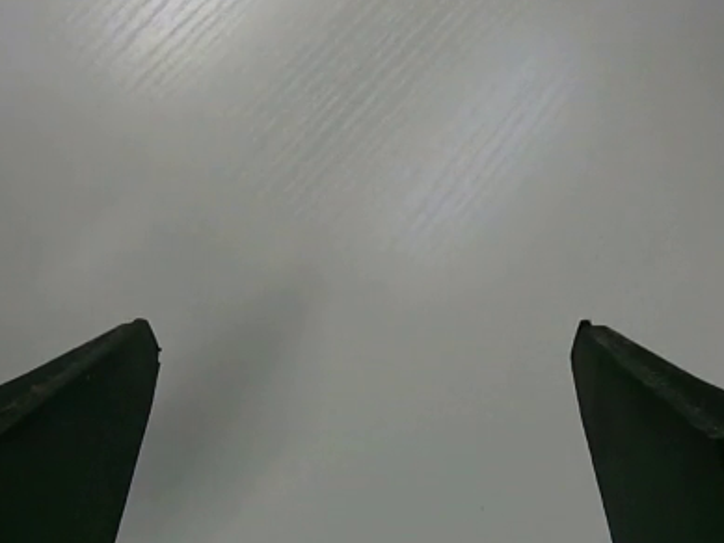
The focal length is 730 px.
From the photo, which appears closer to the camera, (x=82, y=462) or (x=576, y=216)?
(x=82, y=462)

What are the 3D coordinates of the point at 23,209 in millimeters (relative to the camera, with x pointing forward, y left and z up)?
(227, 104, 19)

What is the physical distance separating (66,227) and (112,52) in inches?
2.23

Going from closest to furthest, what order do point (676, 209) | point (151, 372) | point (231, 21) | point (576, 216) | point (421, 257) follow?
point (151, 372), point (231, 21), point (421, 257), point (576, 216), point (676, 209)

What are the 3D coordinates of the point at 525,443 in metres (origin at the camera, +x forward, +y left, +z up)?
(0.323, -0.073, -0.076)

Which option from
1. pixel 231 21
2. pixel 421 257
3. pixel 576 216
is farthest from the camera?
pixel 576 216

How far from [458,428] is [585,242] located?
96 millimetres

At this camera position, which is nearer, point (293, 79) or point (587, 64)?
point (293, 79)

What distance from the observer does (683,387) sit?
104 millimetres

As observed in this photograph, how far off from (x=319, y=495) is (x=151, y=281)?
10.8 centimetres

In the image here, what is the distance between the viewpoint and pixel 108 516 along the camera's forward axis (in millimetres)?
130

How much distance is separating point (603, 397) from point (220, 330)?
0.525 feet

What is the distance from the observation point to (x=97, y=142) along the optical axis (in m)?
0.231

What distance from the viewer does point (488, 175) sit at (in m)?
0.286

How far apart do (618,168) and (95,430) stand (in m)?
0.253

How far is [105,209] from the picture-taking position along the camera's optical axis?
0.774ft

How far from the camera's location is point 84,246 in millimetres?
236

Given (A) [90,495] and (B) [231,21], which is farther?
(B) [231,21]

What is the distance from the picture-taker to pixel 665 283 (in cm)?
33.5

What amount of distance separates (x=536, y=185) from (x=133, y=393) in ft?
0.661

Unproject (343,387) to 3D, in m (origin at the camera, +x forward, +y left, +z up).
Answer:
(0.282, 0.007, -0.044)

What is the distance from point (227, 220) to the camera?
0.825 ft

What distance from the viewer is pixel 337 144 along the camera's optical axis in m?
0.260
